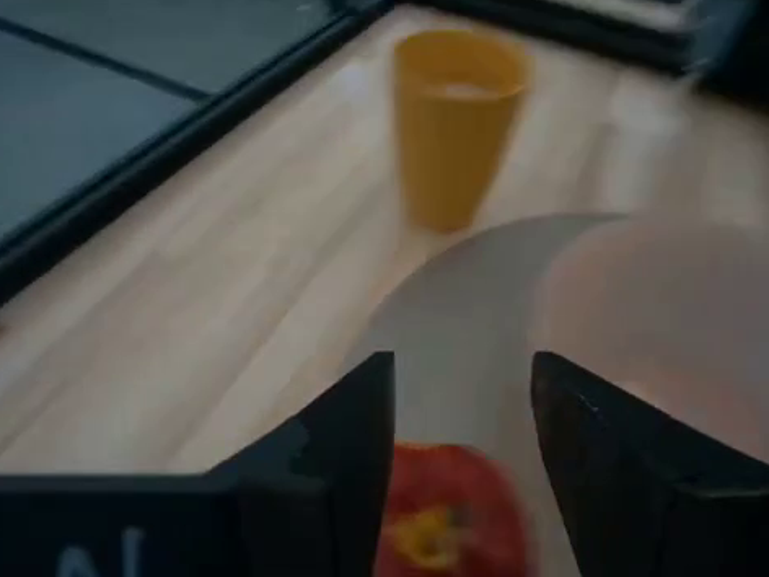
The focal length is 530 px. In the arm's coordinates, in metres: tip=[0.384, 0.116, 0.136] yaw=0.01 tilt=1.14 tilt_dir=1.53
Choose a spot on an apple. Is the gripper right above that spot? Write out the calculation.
Apple: pixel (435, 509)
Going straight down, the gripper lands at: (441, 496)
Gap right in the image: about -0.001 m
Gap up in the image: about -0.004 m
Image right, in the arm's axes = (cos(yaw), sin(yaw)) = (cos(0.01), sin(0.01)) = (1.000, 0.010)
Image up, in the arm's axes = (-sin(yaw), cos(yaw)) = (-0.010, 1.000)
Move = gap right * image right + gap up * image up = -0.001 * (1.000, 0.010) + (-0.004) * (-0.010, 1.000) = (-0.001, -0.004) m
Goal = tip + move = (0.384, 0.116) + (-0.001, -0.004) = (0.383, 0.112) m
Distance to move = sqrt((-0.001)^2 + (-0.004)^2) = 0.004 m
Lined up (within 0.02 m)? 0.004 < 0.02, so yes
